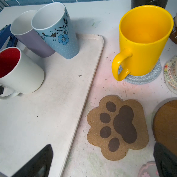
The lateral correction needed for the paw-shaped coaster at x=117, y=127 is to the right.
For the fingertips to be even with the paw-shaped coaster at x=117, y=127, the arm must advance 92 mm.
